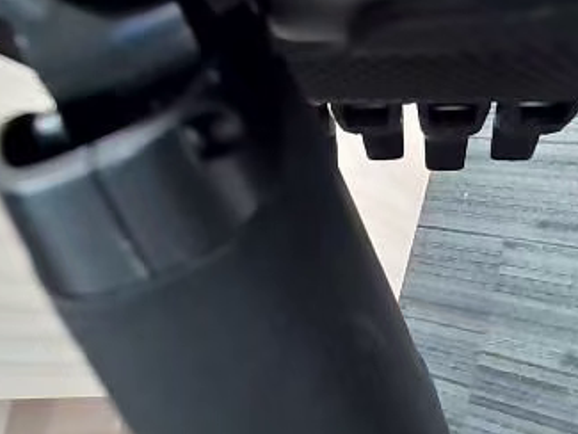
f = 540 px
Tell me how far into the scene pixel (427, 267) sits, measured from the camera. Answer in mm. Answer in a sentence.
The range from the camera to pixel (427, 267) is 671 mm.

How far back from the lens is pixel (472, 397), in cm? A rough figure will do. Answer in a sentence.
The depth of pixel (472, 397) is 59 cm.

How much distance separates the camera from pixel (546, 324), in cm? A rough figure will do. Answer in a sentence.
From the viewpoint of this photo, pixel (546, 324) is 56 cm away.

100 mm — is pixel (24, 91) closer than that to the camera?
No

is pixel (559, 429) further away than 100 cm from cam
No

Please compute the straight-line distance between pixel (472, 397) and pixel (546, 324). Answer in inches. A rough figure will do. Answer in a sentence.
In the real scene, pixel (472, 397) and pixel (546, 324) are separated by 5 in, point to point.

